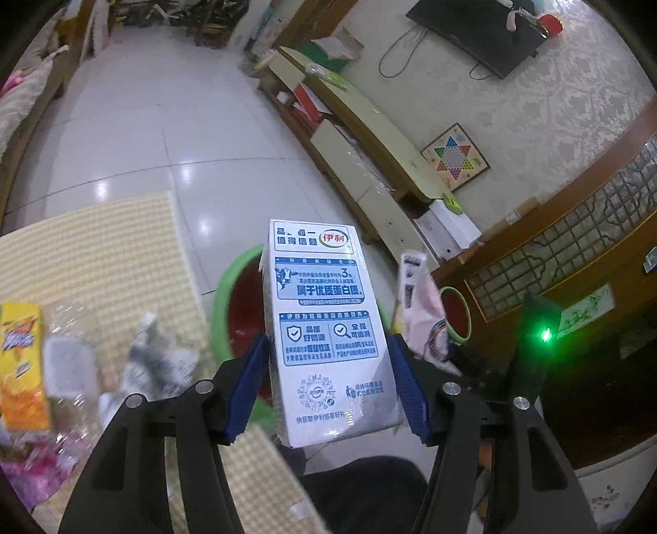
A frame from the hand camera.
From the camera's viewpoint, is point (349, 449) closer in than the milk carton at (325, 329)? (Y/N) Answer: N
Report the depth value at point (485, 274). Answer: 1151 mm
As seen in the photo, which lies farther from the camera: point (486, 185) or point (334, 399)? Answer: Point (486, 185)
So how far away from us is point (409, 91) in this picture? Answer: 1150 mm
